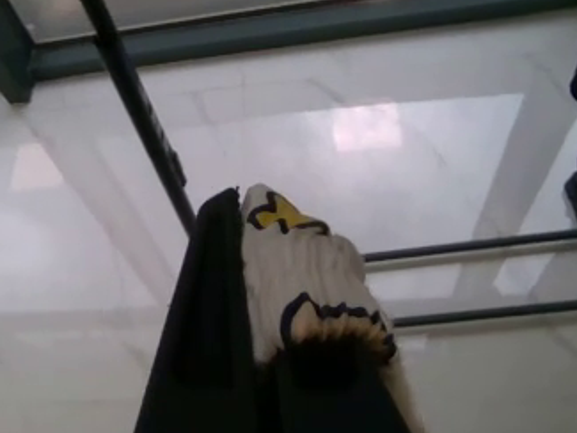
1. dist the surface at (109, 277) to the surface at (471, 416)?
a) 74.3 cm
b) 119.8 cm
a
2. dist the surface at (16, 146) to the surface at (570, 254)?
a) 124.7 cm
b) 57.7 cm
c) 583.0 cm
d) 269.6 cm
a
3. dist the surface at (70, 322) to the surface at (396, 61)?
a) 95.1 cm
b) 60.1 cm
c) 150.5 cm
a
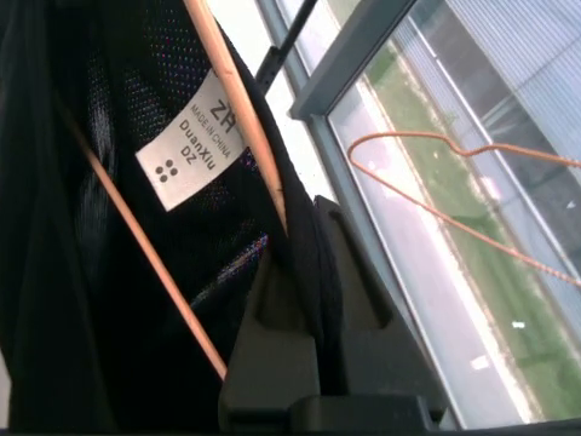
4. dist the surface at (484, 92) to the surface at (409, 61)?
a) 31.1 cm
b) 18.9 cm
a
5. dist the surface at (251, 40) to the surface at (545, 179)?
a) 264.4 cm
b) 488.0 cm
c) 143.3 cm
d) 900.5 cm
c
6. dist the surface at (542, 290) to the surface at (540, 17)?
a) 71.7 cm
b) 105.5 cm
a
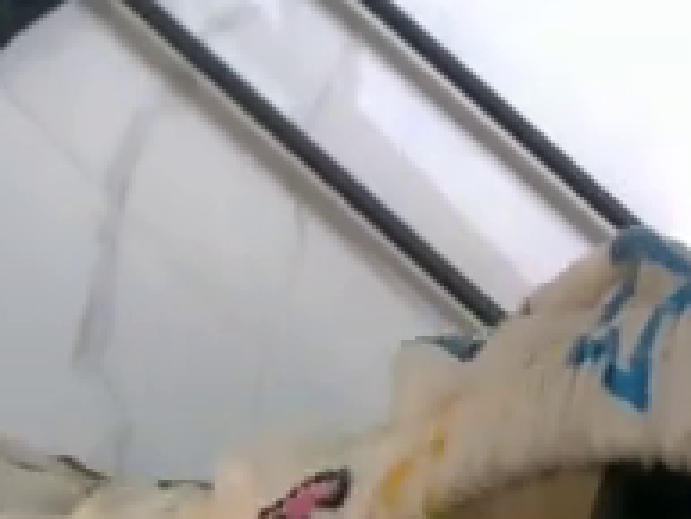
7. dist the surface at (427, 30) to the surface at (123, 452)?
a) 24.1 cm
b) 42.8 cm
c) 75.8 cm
b
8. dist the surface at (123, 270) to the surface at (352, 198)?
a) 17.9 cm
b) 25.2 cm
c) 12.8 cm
a
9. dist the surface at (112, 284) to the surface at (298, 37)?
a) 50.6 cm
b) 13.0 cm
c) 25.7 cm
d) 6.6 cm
c
